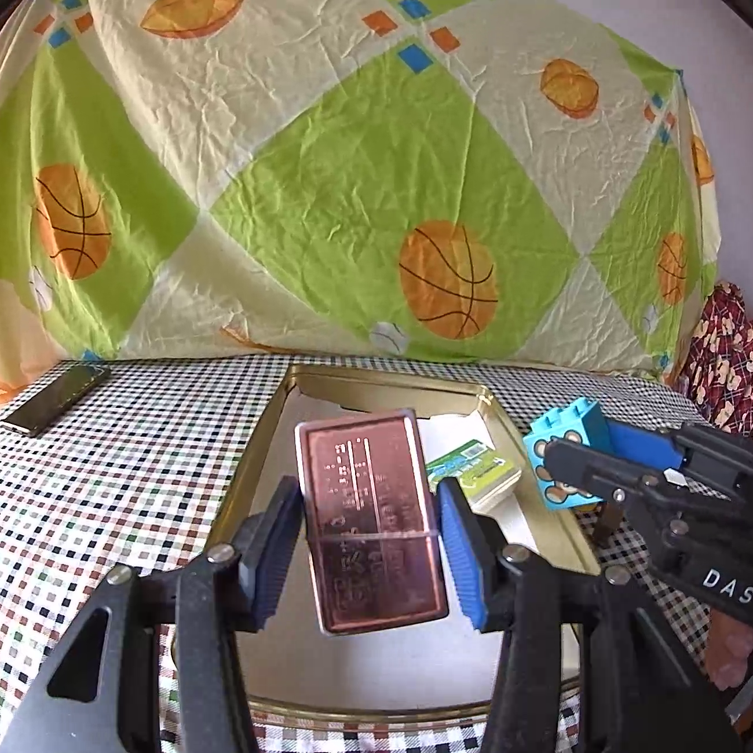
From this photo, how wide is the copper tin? about 4.0 centimeters
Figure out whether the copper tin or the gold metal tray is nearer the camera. the copper tin
